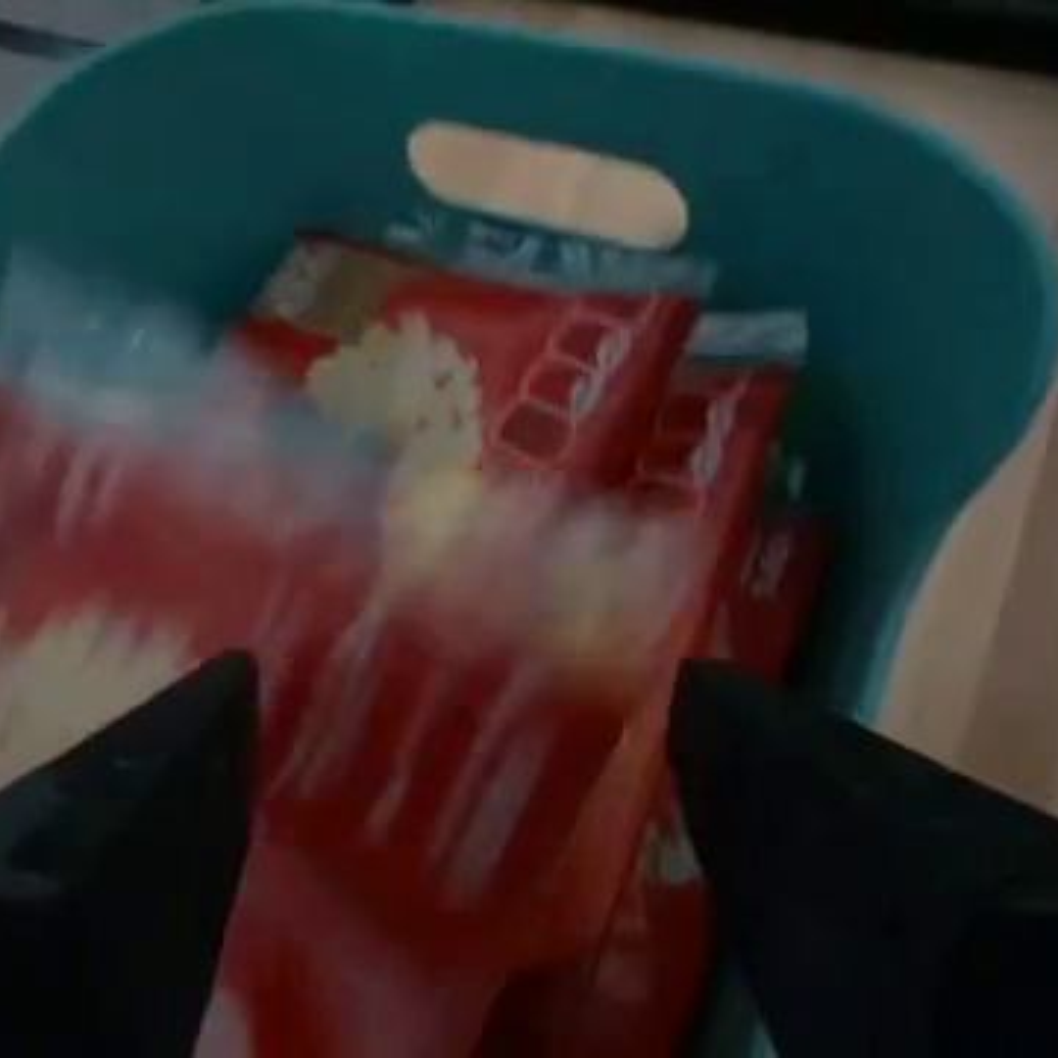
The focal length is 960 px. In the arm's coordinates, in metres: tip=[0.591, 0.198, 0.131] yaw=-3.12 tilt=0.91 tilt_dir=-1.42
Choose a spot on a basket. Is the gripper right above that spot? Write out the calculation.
Basket: pixel (216, 142)
Spot straight below the gripper: (507, 797)
Error right in the picture ≈ -0.050 m
Error up in the picture ≈ 0.132 m
Picture right, in the arm's axes = (cos(yaw), sin(yaw)) = (cos(-3.12), sin(-3.12)) = (-1.000, -0.022)
Picture up, in the arm's axes = (-sin(yaw), cos(yaw)) = (0.022, -1.000)
Move = error right * picture right + error up * picture up = -0.050 * (-1.000, -0.022) + 0.132 * (0.022, -1.000) = (0.053, -0.131) m
Target = tip + move = (0.591, 0.198) + (0.053, -0.131) = (0.644, 0.067) m
Length of the move = sqrt(0.053^2 + (-0.131)^2) = 0.141 m
Lined up (within 0.02 m)? 0.141 >= 0.02, so no
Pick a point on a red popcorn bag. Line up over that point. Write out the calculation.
Red popcorn bag: pixel (495, 371)
Spot straight below the gripper: (507, 797)
Error right in the picture ≈ 0.003 m
Error up in the picture ≈ 0.074 m
Picture right, in the arm's axes = (cos(yaw), sin(yaw)) = (cos(-3.12), sin(-3.12)) = (-1.000, -0.022)
Picture up, in the arm's axes = (-sin(yaw), cos(yaw)) = (0.022, -1.000)
Move = error right * picture right + error up * picture up = 0.003 * (-1.000, -0.022) + 0.074 * (0.022, -1.000) = (-0.001, -0.074) m
Target = tip + move = (0.591, 0.198) + (-0.001, -0.074) = (0.590, 0.124) m
Length of the move = sqrt((-0.001)^2 + (-0.074)^2) = 0.074 m
Lined up already (within 0.02 m)? 0.074 >= 0.02, so no
